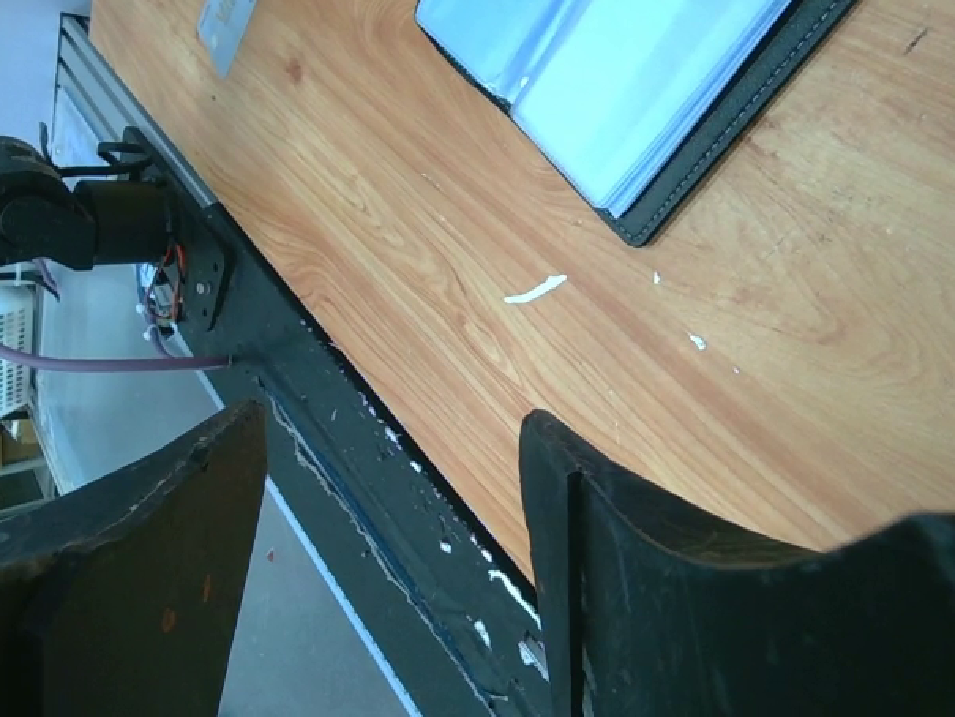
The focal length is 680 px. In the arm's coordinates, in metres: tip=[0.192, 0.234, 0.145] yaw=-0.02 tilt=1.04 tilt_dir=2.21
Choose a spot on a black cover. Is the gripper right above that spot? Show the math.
Black cover: pixel (687, 168)
Spot straight below the gripper: (674, 350)
Error right in the picture ≈ 0.006 m
Error up in the picture ≈ 0.062 m
Picture right, in the arm's axes = (cos(yaw), sin(yaw)) = (cos(-0.02), sin(-0.02)) = (1.000, -0.020)
Picture up, in the arm's axes = (-sin(yaw), cos(yaw)) = (0.020, 1.000)
Move = error right * picture right + error up * picture up = 0.006 * (1.000, -0.020) + 0.062 * (0.020, 1.000) = (0.007, 0.062) m
New position = tip + move = (0.192, 0.234) + (0.007, 0.062) = (0.199, 0.296) m
Distance to move = sqrt(0.007^2 + 0.062^2) = 0.062 m
Lined up (within 0.02 m)? 0.062 >= 0.02, so no
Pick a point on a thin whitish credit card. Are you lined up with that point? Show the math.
Thin whitish credit card: pixel (235, 10)
Spot straight below the gripper: (674, 350)
Error right in the picture ≈ -0.298 m
Error up in the picture ≈ 0.190 m
Picture right, in the arm's axes = (cos(yaw), sin(yaw)) = (cos(-0.02), sin(-0.02)) = (1.000, -0.020)
Picture up, in the arm's axes = (-sin(yaw), cos(yaw)) = (0.020, 1.000)
Move = error right * picture right + error up * picture up = -0.298 * (1.000, -0.020) + 0.190 * (0.020, 1.000) = (-0.294, 0.196) m
New position = tip + move = (0.192, 0.234) + (-0.294, 0.196) = (-0.102, 0.430) m
Distance to move = sqrt((-0.294)^2 + 0.196^2) = 0.353 m
Lined up (within 0.02 m)? 0.353 >= 0.02, so no
